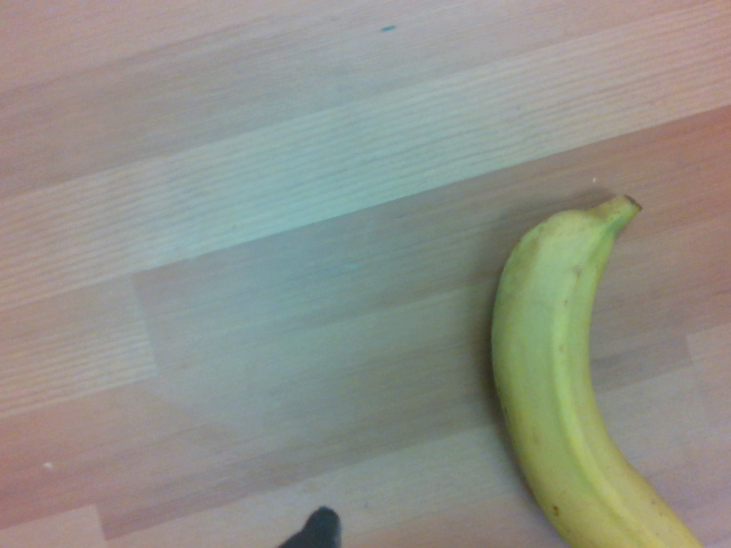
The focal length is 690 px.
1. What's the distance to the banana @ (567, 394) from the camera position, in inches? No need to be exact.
9 in
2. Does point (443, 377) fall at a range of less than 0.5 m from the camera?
yes
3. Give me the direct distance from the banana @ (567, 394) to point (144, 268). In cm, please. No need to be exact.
15 cm
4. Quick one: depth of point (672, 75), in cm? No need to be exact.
26 cm
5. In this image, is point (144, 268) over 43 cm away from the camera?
no
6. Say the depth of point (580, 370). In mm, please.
228 mm
